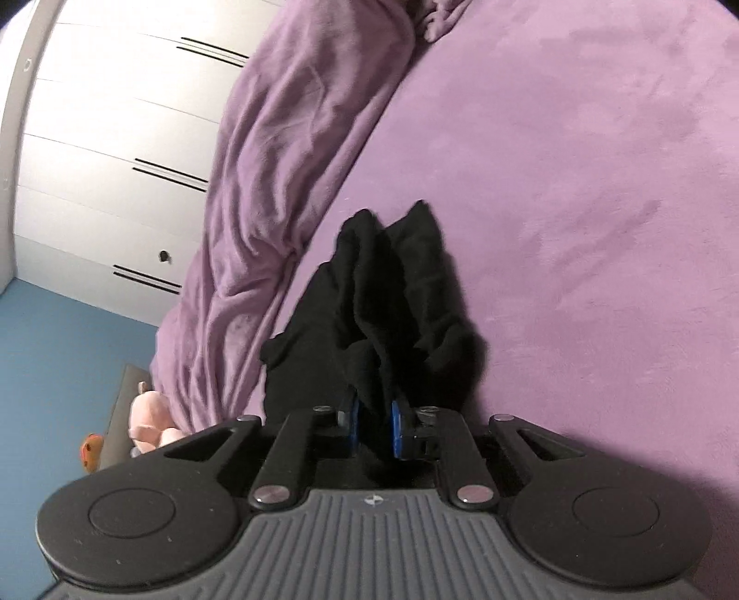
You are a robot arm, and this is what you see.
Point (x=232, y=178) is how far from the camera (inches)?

19.9 in

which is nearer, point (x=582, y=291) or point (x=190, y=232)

Point (x=582, y=291)

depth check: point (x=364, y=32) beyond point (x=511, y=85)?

Yes

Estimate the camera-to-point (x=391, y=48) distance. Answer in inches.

13.5 in

